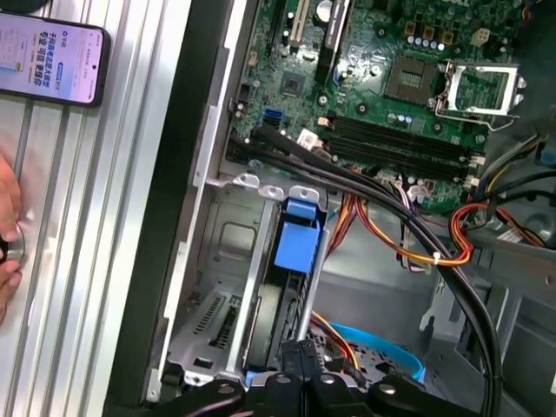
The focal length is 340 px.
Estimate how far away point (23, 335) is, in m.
0.370
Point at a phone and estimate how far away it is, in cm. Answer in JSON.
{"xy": [53, 60], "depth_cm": 33.9}
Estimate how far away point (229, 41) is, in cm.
18.4
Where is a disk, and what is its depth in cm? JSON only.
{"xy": [294, 240], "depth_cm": 19.9}
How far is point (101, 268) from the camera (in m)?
0.365
